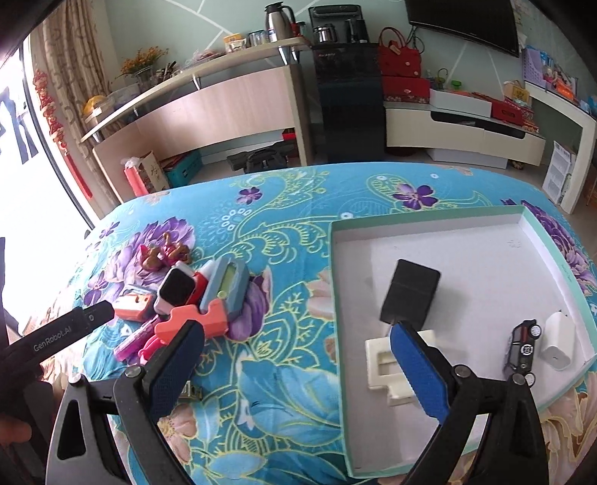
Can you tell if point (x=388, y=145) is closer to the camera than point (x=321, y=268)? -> no
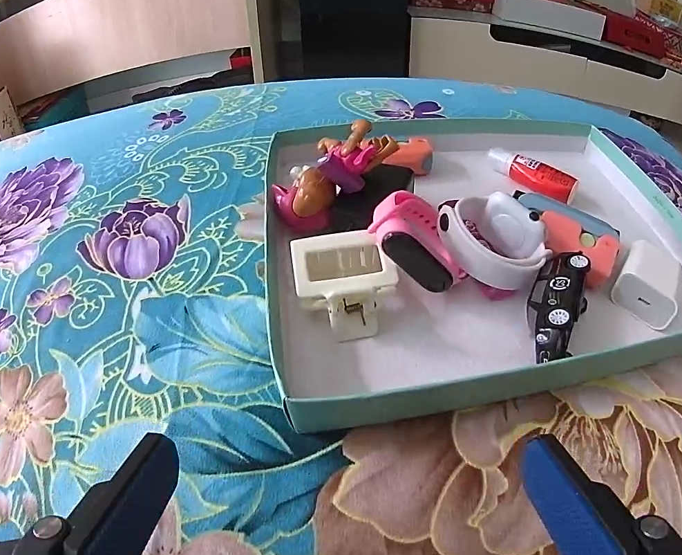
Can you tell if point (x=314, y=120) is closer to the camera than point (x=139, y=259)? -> no
